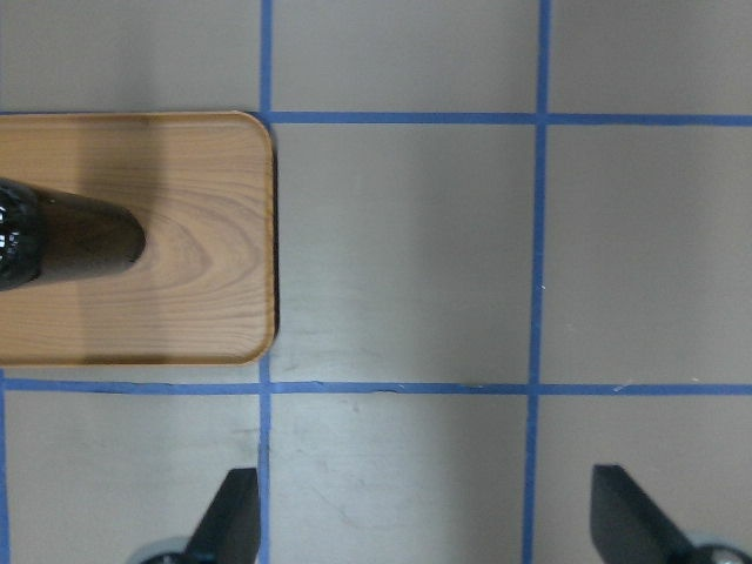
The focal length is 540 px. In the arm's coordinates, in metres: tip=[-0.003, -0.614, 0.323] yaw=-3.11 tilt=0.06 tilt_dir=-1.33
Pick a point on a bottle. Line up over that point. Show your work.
Bottle: at (59, 235)
Where the gripper would land: (398, 330)
Gap right in the image ≈ -0.225 m
Gap up in the image ≈ 0.080 m
Image right, in the arm's axes = (cos(yaw), sin(yaw)) = (cos(-3.11), sin(-3.11)) = (-1.000, -0.032)
Image up, in the arm's axes = (-sin(yaw), cos(yaw)) = (0.032, -1.000)
Move = gap right · image right + gap up · image up = -0.225 · (-1.000, -0.032) + 0.080 · (0.032, -1.000) = (0.228, -0.073) m
Target = tip + move = (-0.003, -0.614) + (0.228, -0.073) = (0.225, -0.687) m
Distance to move = √(0.228² + (-0.073)²) = 0.239 m
Lined up to begin with (within 0.02 m)? 0.239 ≥ 0.02, so no
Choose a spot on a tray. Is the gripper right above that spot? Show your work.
Tray: at (192, 175)
Where the gripper would land: (398, 330)
Gap right in the image ≈ -0.181 m
Gap up in the image ≈ 0.138 m
Image right, in the arm's axes = (cos(yaw), sin(yaw)) = (cos(-3.11), sin(-3.11)) = (-1.000, -0.032)
Image up, in the arm's axes = (-sin(yaw), cos(yaw)) = (0.032, -1.000)
Move = gap right · image right + gap up · image up = -0.181 · (-1.000, -0.032) + 0.138 · (0.032, -1.000) = (0.185, -0.132) m
Target = tip + move = (-0.003, -0.614) + (0.185, -0.132) = (0.182, -0.746) m
Distance to move = √(0.185² + (-0.132)²) = 0.227 m
Lined up (within 0.02 m)? 0.227 ≥ 0.02, so no
